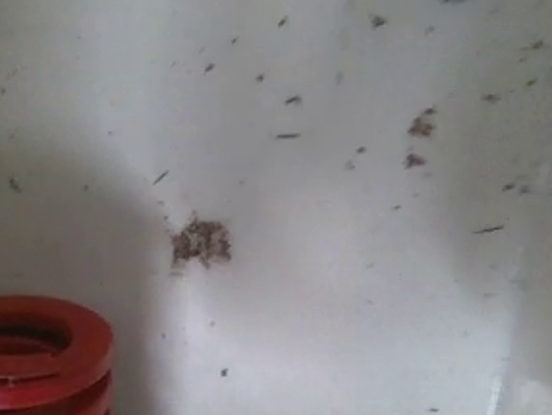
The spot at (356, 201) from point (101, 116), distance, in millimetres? 42
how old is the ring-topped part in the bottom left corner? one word Unknown
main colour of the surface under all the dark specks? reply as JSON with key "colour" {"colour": "white"}
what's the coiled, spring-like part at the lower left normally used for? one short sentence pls A spring like that is normally used to push back when it's compressed.
